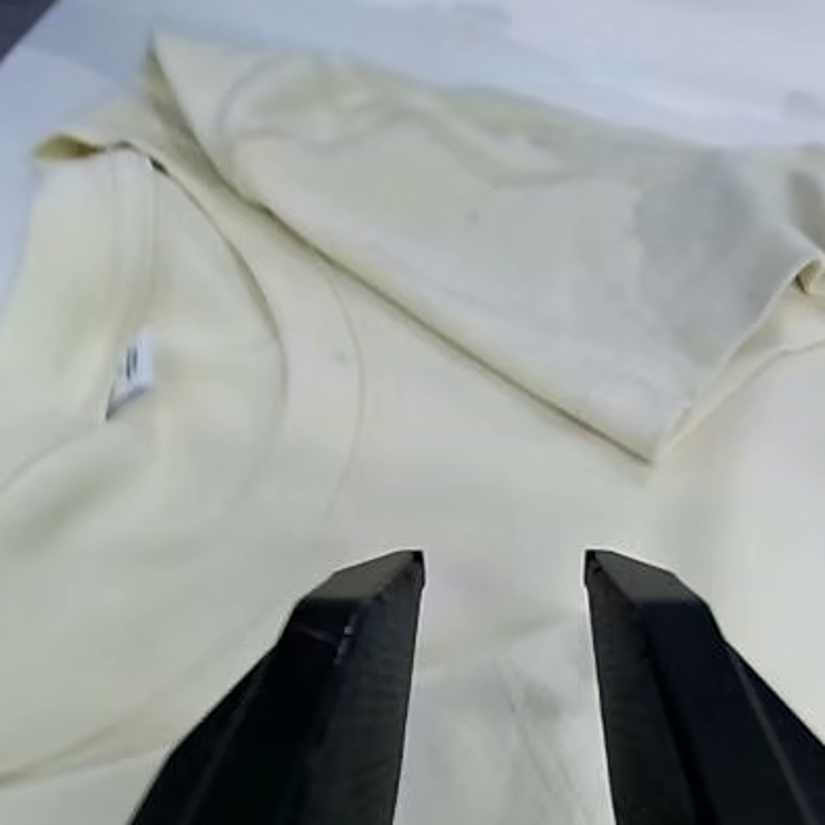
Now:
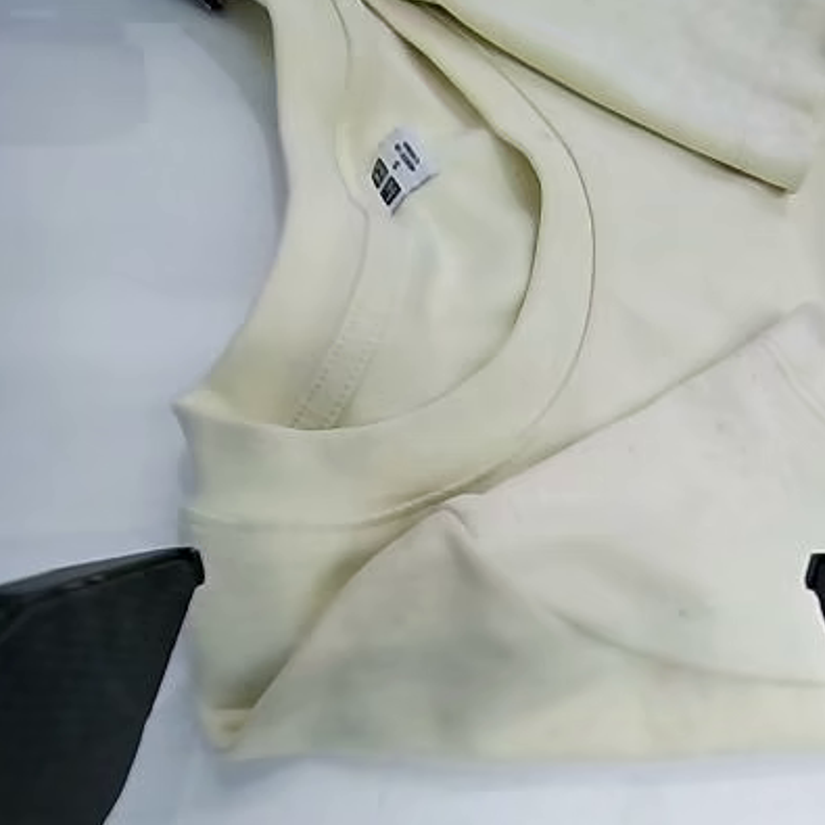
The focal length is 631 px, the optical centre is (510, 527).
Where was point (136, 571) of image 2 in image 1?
on the gripper
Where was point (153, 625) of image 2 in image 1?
on the gripper
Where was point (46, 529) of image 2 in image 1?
out of view
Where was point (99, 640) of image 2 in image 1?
on the gripper
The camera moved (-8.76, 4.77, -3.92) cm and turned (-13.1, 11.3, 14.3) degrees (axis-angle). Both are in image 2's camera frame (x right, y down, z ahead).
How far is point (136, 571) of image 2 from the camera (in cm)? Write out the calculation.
Same point in image 1: it moves with the camera, so can't triangulate
Estimated depth ≈ 8.5 cm
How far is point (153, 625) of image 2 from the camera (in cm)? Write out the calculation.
Same point in image 1: it moves with the camera, so can't triangulate
Estimated depth ≈ 8.8 cm
